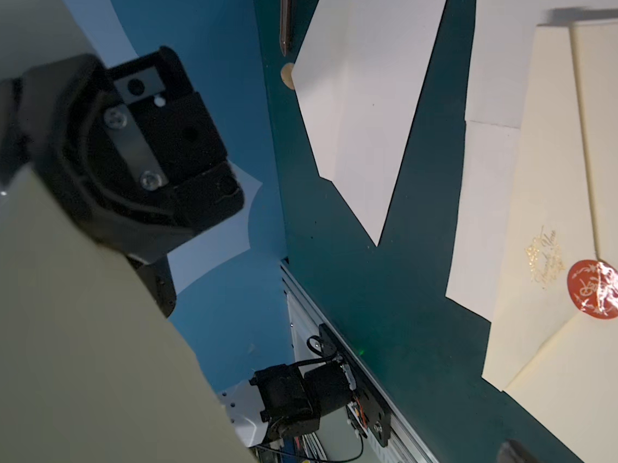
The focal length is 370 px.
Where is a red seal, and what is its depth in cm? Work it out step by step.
Location: (598, 287)
Edges: (598, 260), (598, 318)
Apparent size = 318 - 260 = 58 px
Actual size: about 2.9 cm
Distance from the camera = focal length * actual size / apparent size = 370 * 2.9 / 58 = 18.5 cm
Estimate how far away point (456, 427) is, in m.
0.338
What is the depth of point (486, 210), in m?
0.243
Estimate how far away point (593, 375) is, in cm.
20.2
